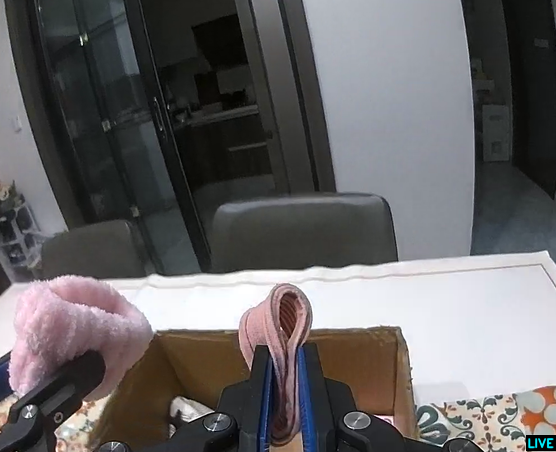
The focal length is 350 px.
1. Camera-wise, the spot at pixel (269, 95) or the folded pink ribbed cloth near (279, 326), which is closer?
the folded pink ribbed cloth near (279, 326)
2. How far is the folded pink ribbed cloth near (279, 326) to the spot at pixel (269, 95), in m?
1.53 m
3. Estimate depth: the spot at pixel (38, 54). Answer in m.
1.43 m
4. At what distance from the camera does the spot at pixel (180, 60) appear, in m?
3.25 m
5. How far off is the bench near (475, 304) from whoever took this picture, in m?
0.44 m
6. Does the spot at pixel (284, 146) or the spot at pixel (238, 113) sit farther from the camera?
the spot at pixel (238, 113)
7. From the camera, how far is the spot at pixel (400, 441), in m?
0.06 m
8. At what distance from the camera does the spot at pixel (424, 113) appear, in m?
1.18 m
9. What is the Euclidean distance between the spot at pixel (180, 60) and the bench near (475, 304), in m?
3.62 m
